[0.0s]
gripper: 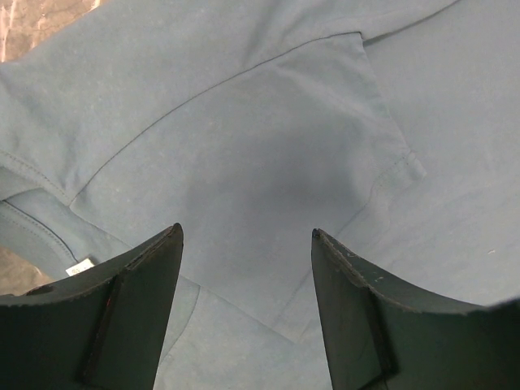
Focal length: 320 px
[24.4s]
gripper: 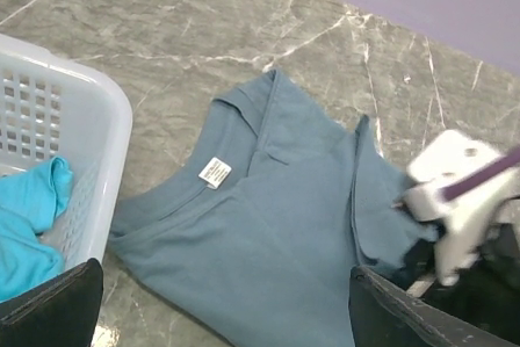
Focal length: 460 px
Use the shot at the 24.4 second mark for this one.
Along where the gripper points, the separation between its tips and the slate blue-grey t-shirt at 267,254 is 15.7 centimeters.
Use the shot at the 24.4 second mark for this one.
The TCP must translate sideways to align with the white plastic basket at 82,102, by 10.4 centimeters to the left.
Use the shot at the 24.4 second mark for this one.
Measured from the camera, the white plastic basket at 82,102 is 30.5 centimeters away.
